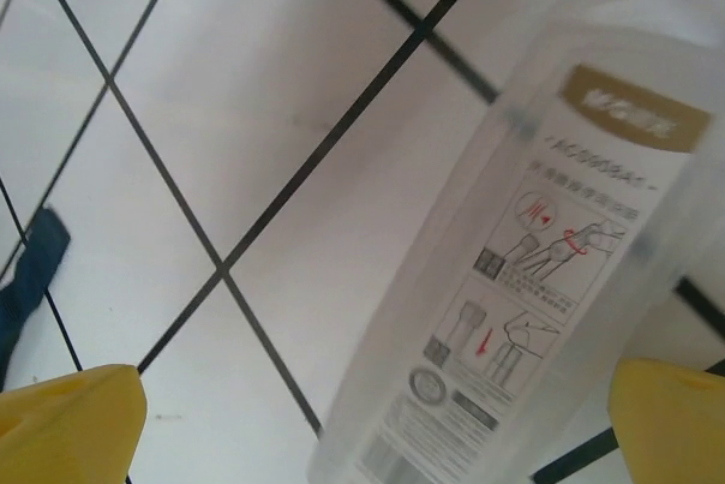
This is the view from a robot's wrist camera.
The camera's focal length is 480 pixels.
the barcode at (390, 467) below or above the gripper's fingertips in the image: Below.
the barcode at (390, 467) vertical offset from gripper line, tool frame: Down 5 cm.
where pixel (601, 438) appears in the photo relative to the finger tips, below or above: Below.
